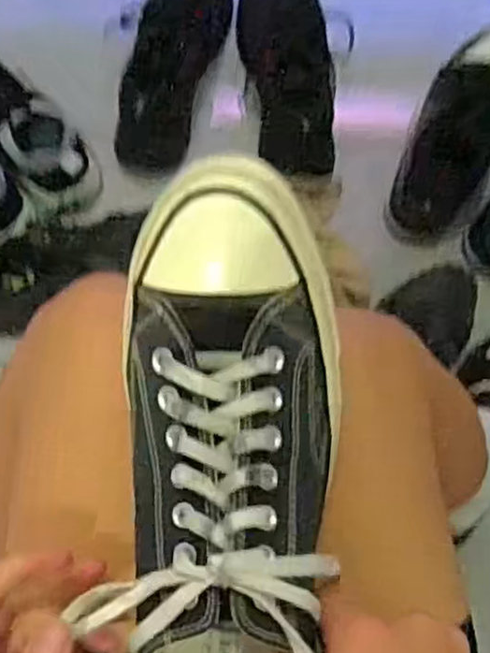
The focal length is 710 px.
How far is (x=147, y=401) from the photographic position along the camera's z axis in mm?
335

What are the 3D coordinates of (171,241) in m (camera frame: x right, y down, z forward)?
(-0.035, -0.036, 0.338)

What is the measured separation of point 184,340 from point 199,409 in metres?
0.032

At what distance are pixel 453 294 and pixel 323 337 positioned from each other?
2.014 feet

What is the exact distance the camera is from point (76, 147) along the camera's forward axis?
2.979 ft

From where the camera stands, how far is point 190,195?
0.335 meters

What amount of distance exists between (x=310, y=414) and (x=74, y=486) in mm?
140

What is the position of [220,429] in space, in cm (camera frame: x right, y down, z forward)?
(-1.2, 4.8, 32.2)

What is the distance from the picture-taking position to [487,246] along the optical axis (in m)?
0.959

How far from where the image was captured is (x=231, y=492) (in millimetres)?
310

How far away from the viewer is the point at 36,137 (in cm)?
91.4

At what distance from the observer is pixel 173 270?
1.115ft

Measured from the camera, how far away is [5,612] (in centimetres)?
31.7

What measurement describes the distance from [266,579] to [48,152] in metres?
0.735

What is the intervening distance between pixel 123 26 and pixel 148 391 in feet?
2.555

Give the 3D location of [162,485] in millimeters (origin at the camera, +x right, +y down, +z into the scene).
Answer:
(-39, 75, 324)

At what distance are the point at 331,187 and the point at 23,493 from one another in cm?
68.9

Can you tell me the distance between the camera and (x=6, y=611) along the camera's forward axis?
12.50 inches
